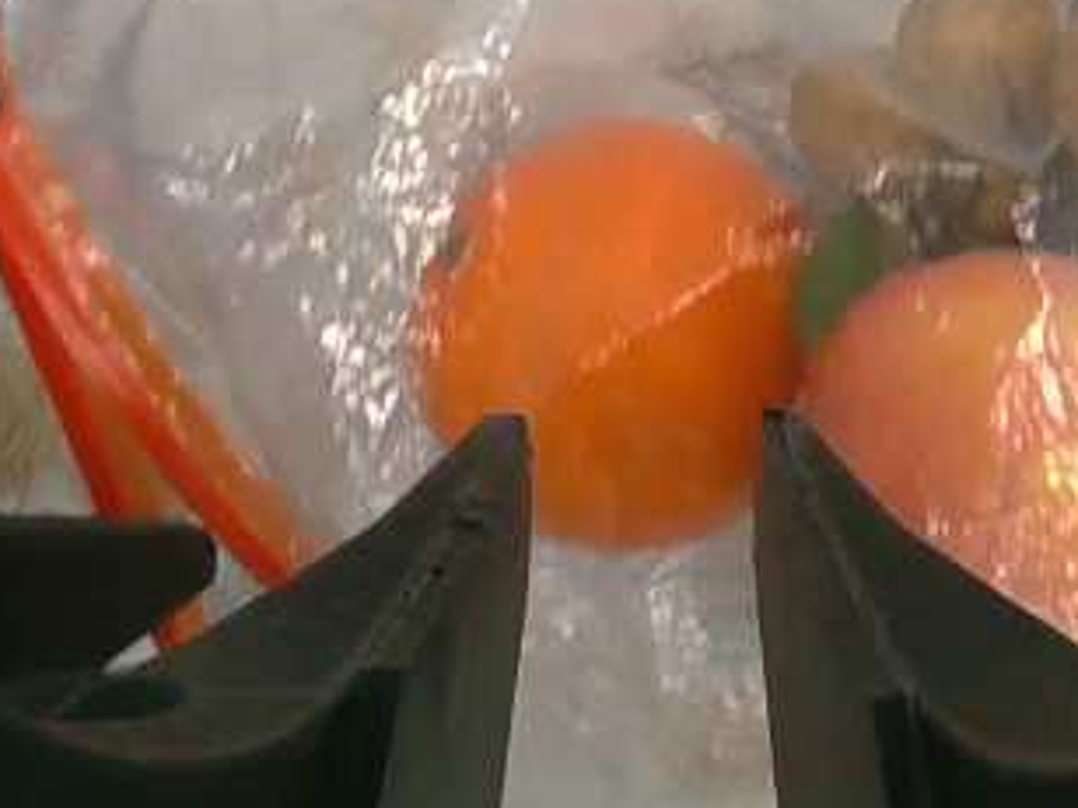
1. Test: the orange round fruit at [607, 288] width greater than 0.1 m? True or false?
false
